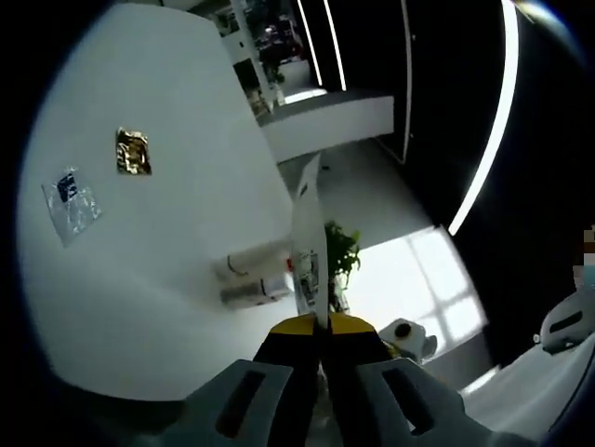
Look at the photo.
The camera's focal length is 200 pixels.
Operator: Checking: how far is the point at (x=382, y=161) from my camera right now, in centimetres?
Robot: 338.6 cm.
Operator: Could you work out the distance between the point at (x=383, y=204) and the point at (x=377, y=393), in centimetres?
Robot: 308.7 cm.
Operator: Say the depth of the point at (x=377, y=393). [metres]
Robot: 0.044 m.
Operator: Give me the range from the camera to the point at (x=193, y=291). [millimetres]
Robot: 225 mm.
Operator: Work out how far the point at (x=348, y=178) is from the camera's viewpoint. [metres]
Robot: 3.265 m.
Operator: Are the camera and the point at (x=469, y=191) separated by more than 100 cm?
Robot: Yes.
